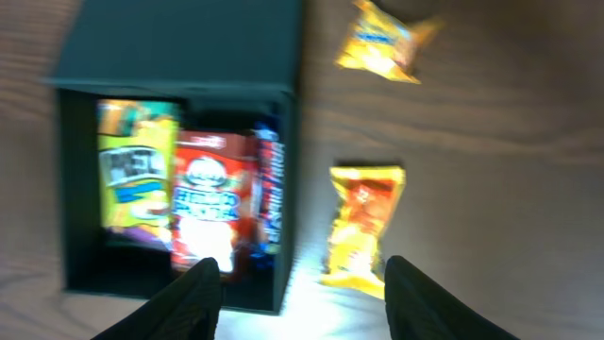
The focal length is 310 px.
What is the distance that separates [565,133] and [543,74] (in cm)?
5.9

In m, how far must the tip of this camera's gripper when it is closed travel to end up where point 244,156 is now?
0.19

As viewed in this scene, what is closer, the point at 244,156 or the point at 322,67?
the point at 244,156

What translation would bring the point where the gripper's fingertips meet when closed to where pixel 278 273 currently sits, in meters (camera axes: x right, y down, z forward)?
(-0.016, 0.048, 0.148)

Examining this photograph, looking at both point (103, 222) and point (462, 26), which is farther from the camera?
point (103, 222)

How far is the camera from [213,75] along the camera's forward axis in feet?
0.76

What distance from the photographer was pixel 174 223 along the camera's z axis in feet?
0.92

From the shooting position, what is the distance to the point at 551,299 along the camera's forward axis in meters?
0.30

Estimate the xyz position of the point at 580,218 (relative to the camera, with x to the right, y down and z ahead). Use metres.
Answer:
(0.269, 0.048, 0.290)

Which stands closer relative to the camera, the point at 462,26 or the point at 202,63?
the point at 202,63

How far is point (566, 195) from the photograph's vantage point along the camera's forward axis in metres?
0.29

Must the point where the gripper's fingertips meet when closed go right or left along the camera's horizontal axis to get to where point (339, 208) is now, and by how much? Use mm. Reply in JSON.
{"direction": "right", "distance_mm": 41}

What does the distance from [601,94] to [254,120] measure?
1.053 feet

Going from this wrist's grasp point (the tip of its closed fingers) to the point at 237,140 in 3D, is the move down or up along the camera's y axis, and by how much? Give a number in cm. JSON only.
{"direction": "up", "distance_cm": 6.0}

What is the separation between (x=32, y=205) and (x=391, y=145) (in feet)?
1.34

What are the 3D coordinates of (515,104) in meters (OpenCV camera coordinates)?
(0.202, -0.060, 0.283)

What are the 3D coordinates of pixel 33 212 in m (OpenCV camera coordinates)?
(-0.309, 0.051, 0.352)

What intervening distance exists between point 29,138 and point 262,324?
1.097ft

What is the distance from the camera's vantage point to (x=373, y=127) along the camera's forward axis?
0.30 m

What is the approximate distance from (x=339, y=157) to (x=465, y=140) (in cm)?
12.2

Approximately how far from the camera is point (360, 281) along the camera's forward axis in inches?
11.49

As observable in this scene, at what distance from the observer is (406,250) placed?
31.1cm

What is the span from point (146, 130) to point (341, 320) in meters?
0.28

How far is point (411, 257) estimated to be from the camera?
0.31m

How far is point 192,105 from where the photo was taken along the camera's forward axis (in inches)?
12.19
